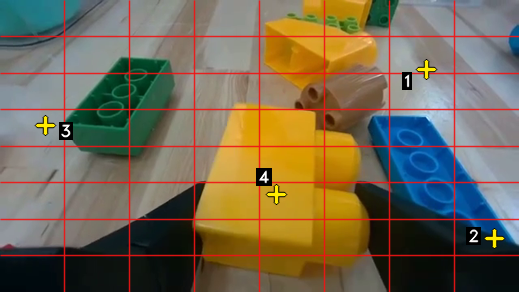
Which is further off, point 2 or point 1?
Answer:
point 1
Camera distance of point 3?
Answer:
156 mm
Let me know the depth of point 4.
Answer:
89 mm
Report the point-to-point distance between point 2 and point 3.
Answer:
210 mm
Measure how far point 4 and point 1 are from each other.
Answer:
189 mm
